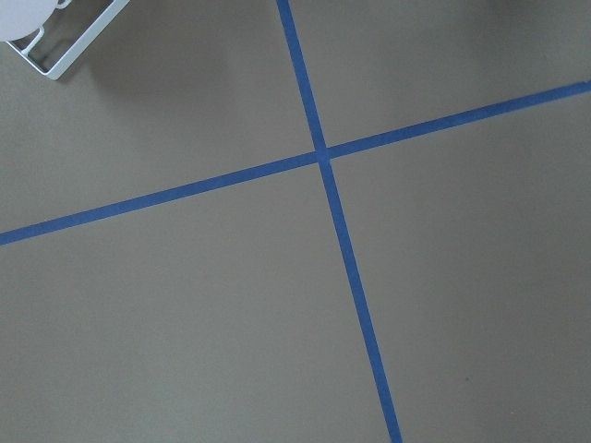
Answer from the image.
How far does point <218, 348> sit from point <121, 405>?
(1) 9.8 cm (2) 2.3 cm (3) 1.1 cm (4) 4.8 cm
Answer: 1
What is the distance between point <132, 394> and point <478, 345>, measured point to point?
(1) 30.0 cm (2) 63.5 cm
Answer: 1
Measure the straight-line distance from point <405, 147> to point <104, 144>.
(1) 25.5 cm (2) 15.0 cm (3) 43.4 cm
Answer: 1
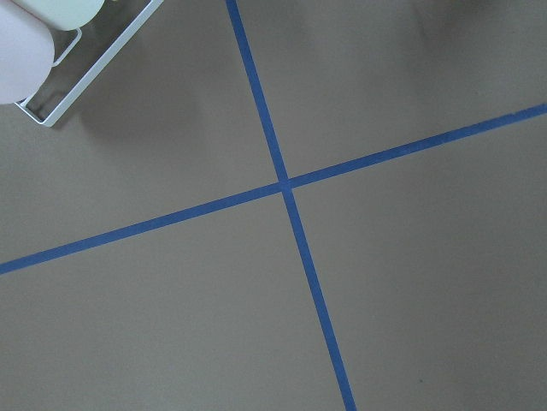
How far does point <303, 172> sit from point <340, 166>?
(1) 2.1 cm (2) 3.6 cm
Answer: 2
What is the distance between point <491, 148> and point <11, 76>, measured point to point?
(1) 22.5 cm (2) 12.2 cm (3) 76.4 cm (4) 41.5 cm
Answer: 4
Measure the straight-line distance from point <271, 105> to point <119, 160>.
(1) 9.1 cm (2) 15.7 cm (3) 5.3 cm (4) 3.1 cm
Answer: 2
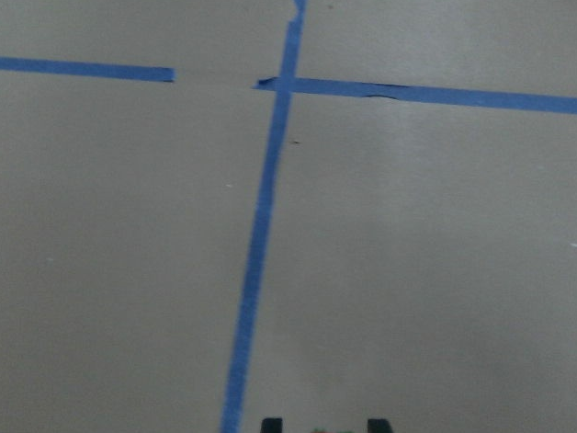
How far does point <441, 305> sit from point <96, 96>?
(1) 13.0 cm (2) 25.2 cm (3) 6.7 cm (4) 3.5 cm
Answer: 2
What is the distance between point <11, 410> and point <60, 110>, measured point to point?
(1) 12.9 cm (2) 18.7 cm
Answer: 2
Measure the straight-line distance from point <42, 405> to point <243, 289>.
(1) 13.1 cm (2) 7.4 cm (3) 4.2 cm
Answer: 1
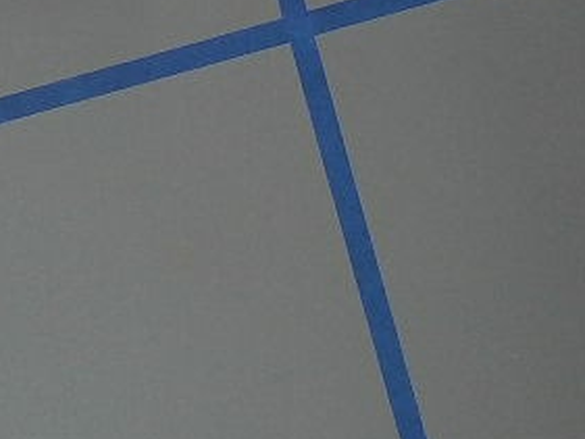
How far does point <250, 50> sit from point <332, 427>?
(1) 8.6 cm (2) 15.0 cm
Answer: 2
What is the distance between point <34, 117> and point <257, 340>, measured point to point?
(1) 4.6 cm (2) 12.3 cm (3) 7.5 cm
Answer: 2
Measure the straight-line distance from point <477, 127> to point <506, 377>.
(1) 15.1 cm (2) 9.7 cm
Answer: 2
